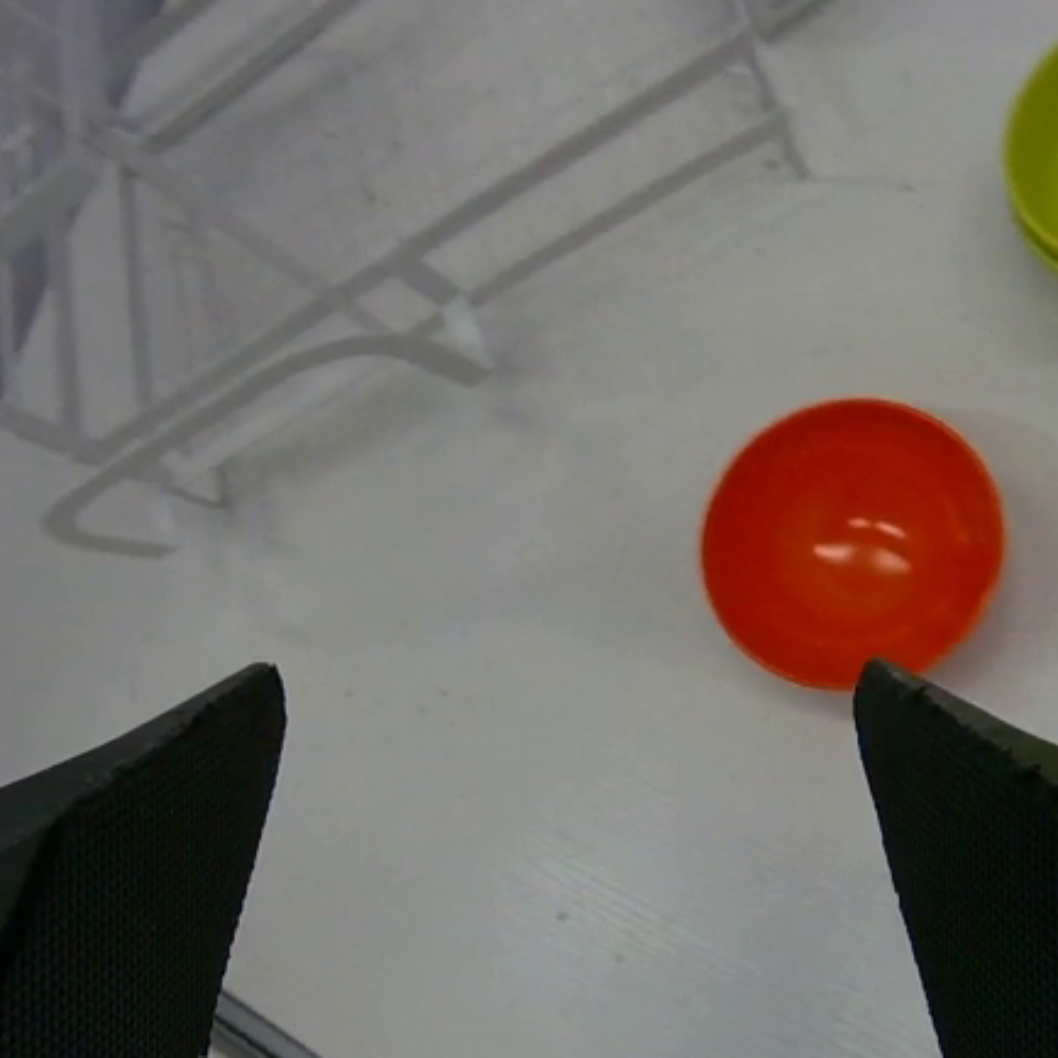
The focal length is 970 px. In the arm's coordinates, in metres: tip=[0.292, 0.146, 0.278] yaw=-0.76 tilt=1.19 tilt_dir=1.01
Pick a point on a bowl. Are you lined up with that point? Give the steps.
Bowl: at (856, 524)
Where the gripper would land if lowered vertically: (873, 750)
Offset right in the image: about 0.003 m
Offset up in the image: about 0.090 m
Image right, in the arm's axes = (cos(yaw), sin(yaw)) = (cos(-0.76), sin(-0.76)) = (0.725, -0.689)
Image up, in the arm's axes = (-sin(yaw), cos(yaw)) = (0.689, 0.725)
Move = offset right * image right + offset up * image up = 0.003 * (0.725, -0.689) + 0.090 * (0.689, 0.725) = (0.064, 0.063) m
Target = tip + move = (0.292, 0.146) + (0.064, 0.063) = (0.356, 0.209) m
Distance to move = sqrt(0.064^2 + 0.063^2) = 0.090 m
Lined up (within 0.02 m)? 0.090 >= 0.02, so no
